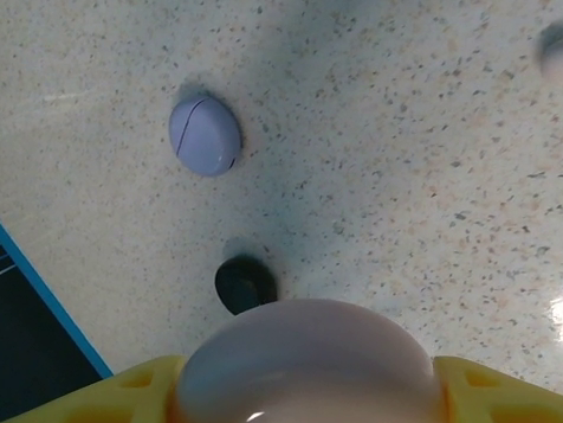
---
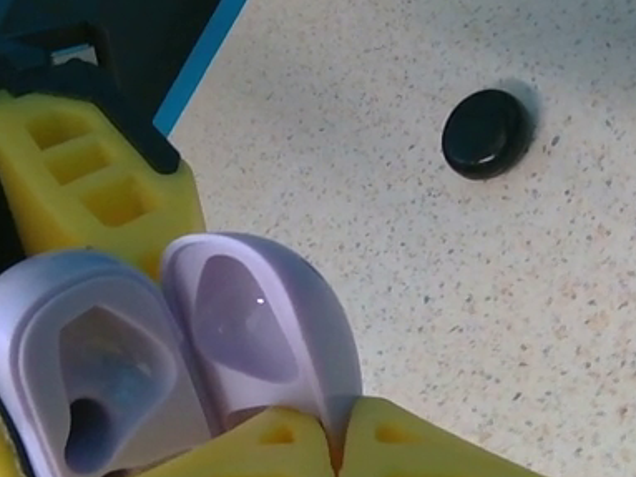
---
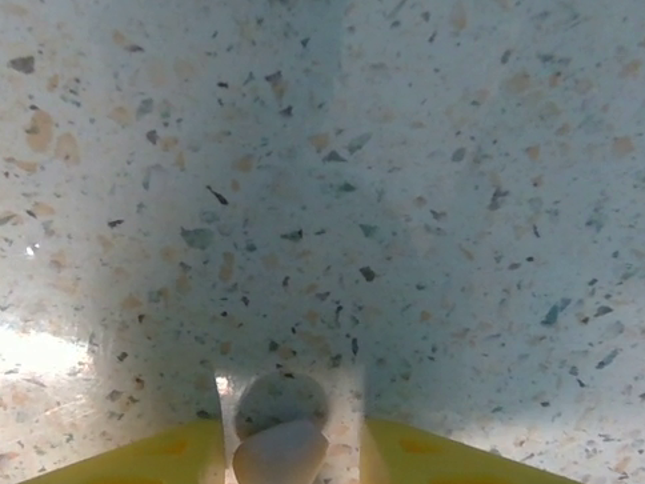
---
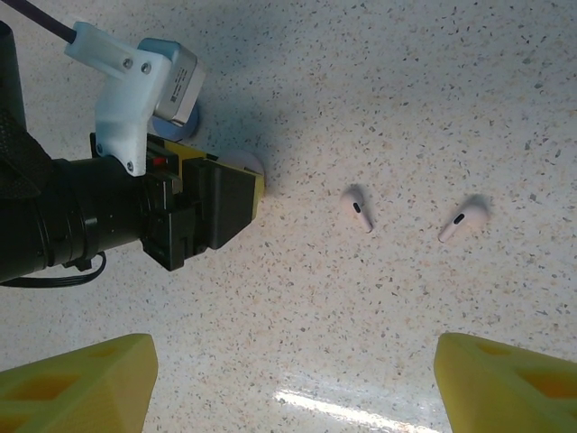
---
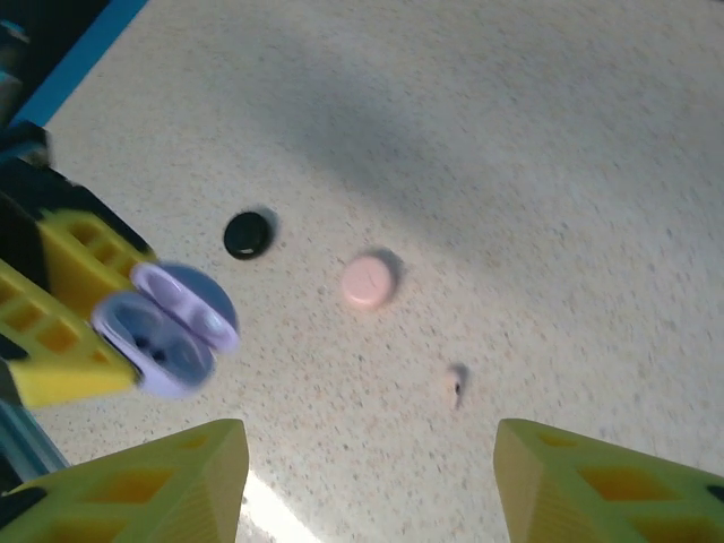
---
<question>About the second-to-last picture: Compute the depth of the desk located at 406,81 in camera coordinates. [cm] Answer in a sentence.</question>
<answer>I'd estimate 24.9 cm.</answer>
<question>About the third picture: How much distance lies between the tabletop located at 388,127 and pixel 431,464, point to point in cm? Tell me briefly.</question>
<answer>4.8 cm</answer>
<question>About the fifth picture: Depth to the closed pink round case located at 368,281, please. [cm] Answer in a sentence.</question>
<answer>I'd estimate 38.3 cm.</answer>
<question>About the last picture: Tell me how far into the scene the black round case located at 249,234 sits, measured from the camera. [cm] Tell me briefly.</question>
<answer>About 42.6 cm from the camera.</answer>
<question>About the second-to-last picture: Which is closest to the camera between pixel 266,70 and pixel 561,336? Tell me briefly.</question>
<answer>Going with pixel 561,336.</answer>
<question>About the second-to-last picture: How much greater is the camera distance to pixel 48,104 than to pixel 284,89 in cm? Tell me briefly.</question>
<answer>17.1 cm behind.</answer>
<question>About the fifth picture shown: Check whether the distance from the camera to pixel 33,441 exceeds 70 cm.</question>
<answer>No</answer>
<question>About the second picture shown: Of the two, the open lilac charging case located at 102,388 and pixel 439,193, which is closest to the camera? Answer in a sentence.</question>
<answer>I'd say the open lilac charging case located at 102,388.</answer>
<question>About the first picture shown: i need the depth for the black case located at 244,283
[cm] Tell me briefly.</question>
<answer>Close to 31.3 cm.</answer>
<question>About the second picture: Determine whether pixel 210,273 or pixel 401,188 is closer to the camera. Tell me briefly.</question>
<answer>Closer: pixel 210,273</answer>
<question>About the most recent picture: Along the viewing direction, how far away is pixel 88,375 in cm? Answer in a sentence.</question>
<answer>The camera is 15.5 cm from pixel 88,375.</answer>
